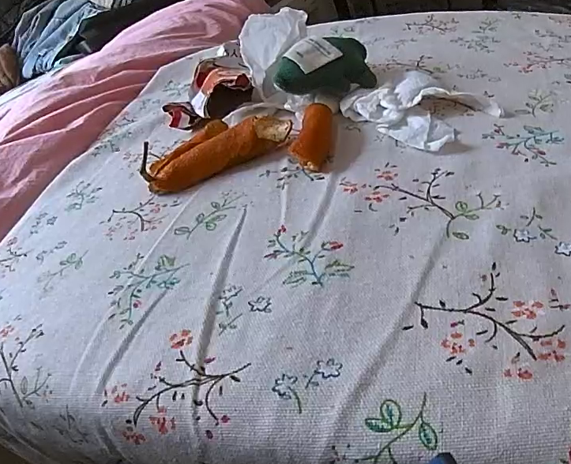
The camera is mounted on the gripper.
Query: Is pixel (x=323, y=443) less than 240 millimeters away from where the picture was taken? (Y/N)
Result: Y
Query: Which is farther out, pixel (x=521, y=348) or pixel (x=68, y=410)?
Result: pixel (x=68, y=410)
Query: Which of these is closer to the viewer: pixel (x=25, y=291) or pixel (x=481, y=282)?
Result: pixel (x=481, y=282)
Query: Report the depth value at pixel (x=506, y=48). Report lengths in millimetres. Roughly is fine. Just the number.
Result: 371
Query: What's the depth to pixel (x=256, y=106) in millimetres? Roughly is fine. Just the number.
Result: 349
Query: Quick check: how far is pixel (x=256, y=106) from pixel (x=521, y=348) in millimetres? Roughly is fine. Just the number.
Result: 265
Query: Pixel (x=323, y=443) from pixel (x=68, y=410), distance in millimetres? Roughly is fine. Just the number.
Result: 113
